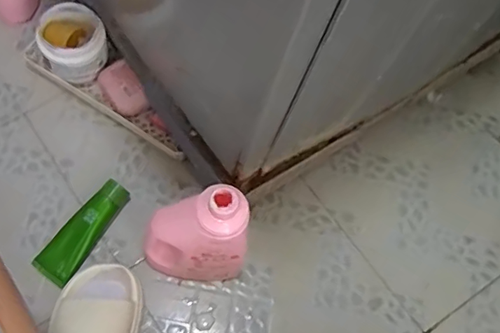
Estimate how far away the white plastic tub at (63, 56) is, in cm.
75.6
